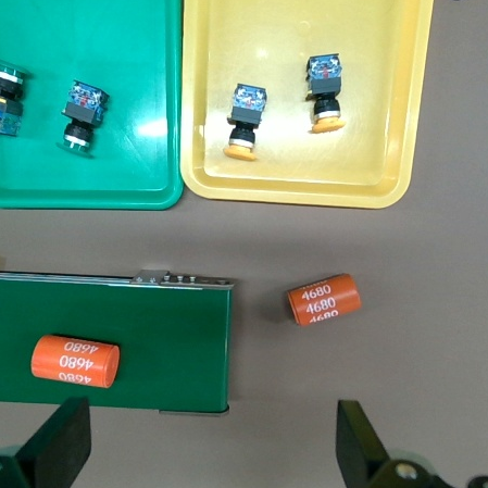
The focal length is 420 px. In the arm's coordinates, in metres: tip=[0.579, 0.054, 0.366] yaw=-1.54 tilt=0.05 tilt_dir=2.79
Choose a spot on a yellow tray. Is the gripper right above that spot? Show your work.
Yellow tray: pixel (258, 40)
Spot straight below the gripper: (238, 258)
Offset right in the picture ≈ 0.027 m
Offset up in the picture ≈ 0.254 m
Picture right, in the arm's axes = (cos(yaw), sin(yaw)) = (cos(-1.54), sin(-1.54)) = (0.031, -1.000)
Picture up, in the arm's axes = (-sin(yaw), cos(yaw)) = (1.000, 0.031)
Move = offset right · picture right + offset up · picture up = 0.027 · (0.031, -1.000) + 0.254 · (1.000, 0.031) = (0.255, -0.019) m
New position = tip + move = (0.579, 0.054) + (0.255, -0.019) = (0.834, 0.035) m
Length of the move = √(0.255² + (-0.019)²) = 0.256 m
Lined up (within 0.02 m)? 0.256 ≥ 0.02, so no
